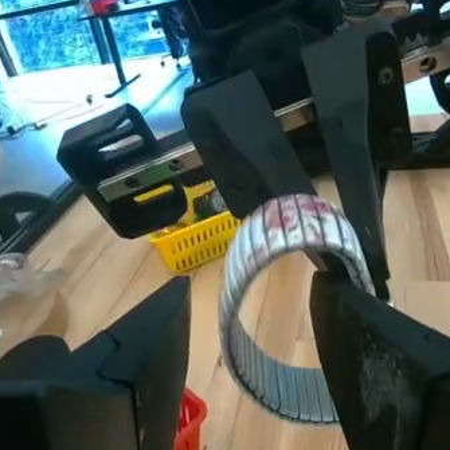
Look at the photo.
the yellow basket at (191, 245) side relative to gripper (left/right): left
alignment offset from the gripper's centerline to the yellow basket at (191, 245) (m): left by 0.04; down by 0.13
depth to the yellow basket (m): 0.45
